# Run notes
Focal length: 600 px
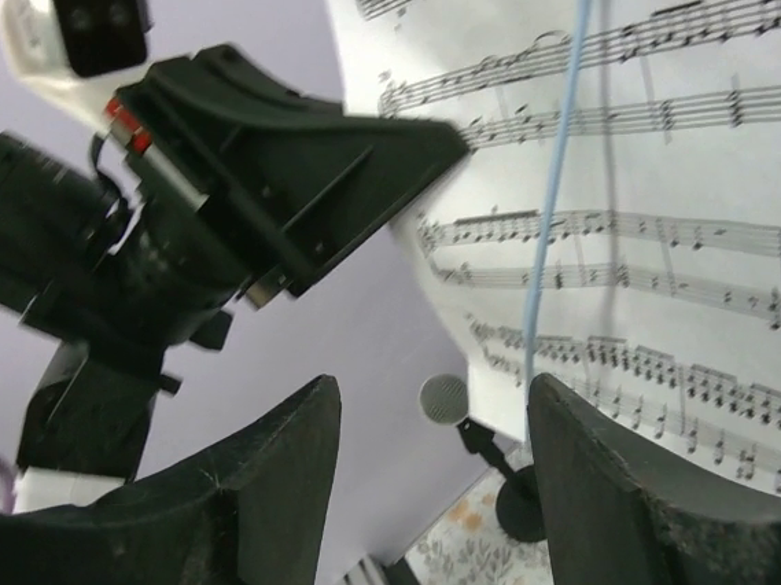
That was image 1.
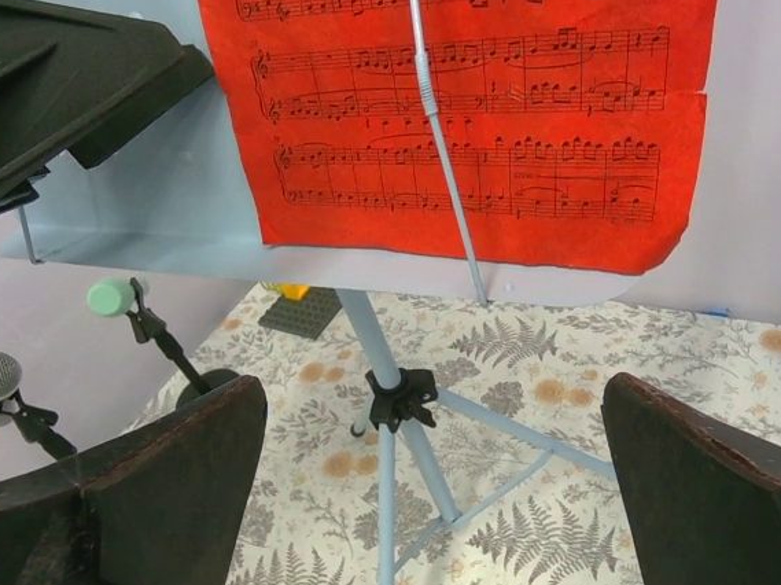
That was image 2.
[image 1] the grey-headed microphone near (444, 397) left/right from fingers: Right by 0.008 metres
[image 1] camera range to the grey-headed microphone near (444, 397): 0.565 metres
